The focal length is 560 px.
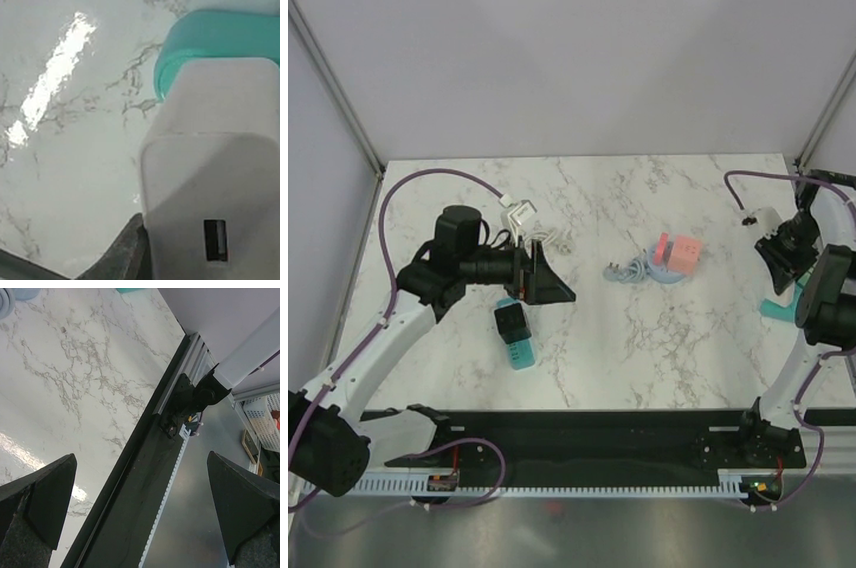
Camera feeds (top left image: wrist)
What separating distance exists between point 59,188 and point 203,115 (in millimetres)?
187

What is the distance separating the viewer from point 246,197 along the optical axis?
0.382 feet

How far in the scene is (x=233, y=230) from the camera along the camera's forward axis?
12.0 cm

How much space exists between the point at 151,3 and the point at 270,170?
0.106 metres

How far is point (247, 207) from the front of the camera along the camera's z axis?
0.384ft

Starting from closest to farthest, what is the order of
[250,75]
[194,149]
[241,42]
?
[194,149] < [250,75] < [241,42]

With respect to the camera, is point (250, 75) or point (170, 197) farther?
point (250, 75)

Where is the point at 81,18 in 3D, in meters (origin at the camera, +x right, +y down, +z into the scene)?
(-0.021, -0.045, 0.214)

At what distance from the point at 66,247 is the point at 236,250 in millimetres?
232

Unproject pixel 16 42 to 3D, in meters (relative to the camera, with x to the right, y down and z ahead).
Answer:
(-0.047, -0.038, 0.231)

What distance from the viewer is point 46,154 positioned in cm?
27.9

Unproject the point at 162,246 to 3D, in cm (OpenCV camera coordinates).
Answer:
(0.5, 2.4, 12.5)

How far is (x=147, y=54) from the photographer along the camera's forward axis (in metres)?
0.218

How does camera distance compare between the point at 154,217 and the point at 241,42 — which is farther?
the point at 241,42

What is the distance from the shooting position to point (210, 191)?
0.386 ft

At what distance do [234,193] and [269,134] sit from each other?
0.015m

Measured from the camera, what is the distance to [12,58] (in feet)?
0.779

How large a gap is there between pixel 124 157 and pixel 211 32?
9.9 centimetres

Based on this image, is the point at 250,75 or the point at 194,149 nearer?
the point at 194,149

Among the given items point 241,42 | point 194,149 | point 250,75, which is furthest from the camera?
point 241,42

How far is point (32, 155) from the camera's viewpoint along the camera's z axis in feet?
0.926

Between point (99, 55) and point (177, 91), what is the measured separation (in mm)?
94

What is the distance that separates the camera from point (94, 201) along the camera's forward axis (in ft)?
0.984
